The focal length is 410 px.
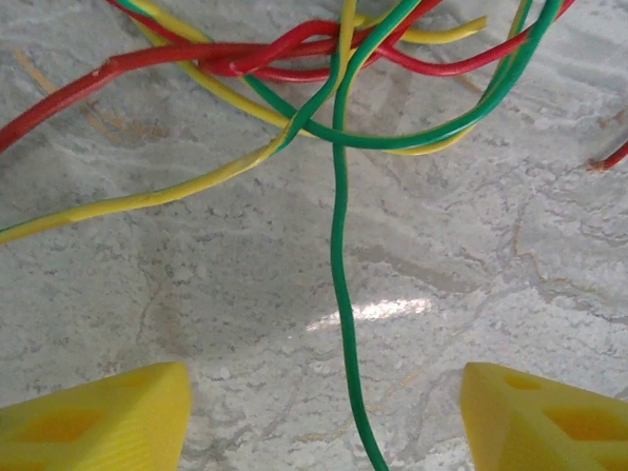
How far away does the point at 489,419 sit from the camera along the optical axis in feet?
0.261

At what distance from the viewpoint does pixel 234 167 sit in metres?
0.103

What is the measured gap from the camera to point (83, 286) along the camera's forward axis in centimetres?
10.0

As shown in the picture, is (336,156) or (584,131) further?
(584,131)

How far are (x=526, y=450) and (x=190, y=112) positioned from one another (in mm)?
96

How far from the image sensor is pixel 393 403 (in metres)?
0.135

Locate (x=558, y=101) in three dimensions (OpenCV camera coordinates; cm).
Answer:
(7.7, -4.2, 12.8)

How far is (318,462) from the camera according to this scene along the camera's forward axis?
5.15 inches

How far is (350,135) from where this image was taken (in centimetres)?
9.8

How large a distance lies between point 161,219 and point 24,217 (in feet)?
0.096

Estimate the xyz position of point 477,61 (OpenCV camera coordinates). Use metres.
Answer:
(0.043, -0.046, 0.107)

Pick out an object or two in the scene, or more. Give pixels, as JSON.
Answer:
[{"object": "cables", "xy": [330, 66]}]

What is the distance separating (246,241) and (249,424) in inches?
2.15

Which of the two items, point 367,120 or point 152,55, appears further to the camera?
point 367,120

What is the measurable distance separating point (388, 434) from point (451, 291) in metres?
0.052

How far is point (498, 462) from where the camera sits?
76 mm

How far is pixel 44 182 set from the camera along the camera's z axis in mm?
92

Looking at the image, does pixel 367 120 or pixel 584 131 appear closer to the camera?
pixel 367 120
